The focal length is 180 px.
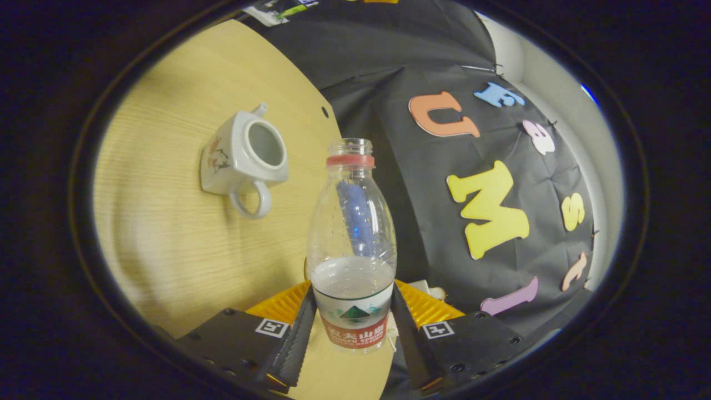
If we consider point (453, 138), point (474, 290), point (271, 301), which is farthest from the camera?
point (453, 138)

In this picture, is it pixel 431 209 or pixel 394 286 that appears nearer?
pixel 394 286

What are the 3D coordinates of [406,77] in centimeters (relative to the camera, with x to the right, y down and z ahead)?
(29.0, -84.8, 76.1)

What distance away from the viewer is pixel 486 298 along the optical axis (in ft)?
1.445

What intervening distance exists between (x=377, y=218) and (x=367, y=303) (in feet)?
0.200

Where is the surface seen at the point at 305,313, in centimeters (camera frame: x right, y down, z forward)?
(-3.3, 7.8, 8.9)

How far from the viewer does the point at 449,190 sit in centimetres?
59.0

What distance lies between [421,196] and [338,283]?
574mm

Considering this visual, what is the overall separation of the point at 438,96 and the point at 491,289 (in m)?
1.023

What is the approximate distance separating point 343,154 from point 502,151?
2.769ft

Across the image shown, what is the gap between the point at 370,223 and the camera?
0.100 m

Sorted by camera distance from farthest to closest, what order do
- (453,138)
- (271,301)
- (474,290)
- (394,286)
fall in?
(453,138) > (474,290) > (394,286) > (271,301)

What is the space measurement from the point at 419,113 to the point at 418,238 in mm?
623

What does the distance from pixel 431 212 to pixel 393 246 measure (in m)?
0.534

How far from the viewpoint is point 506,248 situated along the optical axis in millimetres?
478

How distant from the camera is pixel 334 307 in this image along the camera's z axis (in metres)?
0.097

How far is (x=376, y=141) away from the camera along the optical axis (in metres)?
0.704

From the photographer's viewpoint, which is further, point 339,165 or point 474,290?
point 474,290

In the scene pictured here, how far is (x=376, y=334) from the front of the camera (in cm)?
10.6

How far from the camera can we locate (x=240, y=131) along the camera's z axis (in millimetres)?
108

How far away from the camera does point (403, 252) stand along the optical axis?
1.932ft

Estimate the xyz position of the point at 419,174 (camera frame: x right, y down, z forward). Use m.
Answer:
(0.230, -0.127, 0.630)

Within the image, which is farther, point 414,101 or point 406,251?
point 414,101
